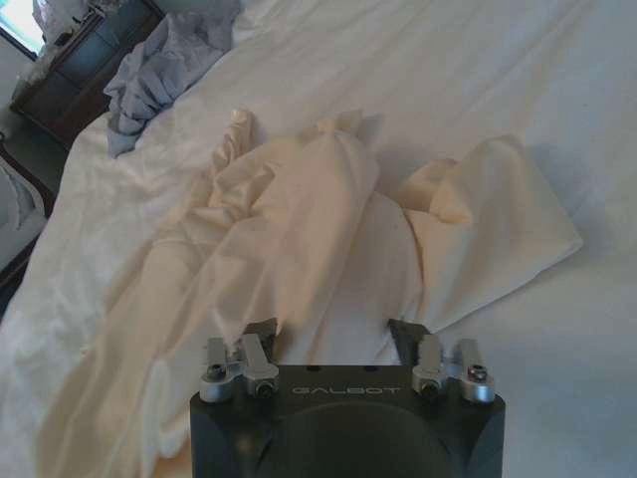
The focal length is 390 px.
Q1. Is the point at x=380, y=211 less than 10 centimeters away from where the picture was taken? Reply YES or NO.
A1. NO

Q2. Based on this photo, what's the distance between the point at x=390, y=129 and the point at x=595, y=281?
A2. 21.2 centimeters

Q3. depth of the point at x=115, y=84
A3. 105.2 centimeters

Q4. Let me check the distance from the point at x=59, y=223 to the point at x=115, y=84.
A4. 41.2 centimeters

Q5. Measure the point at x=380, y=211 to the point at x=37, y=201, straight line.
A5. 309.1 centimeters

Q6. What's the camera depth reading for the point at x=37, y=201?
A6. 264.2 centimeters

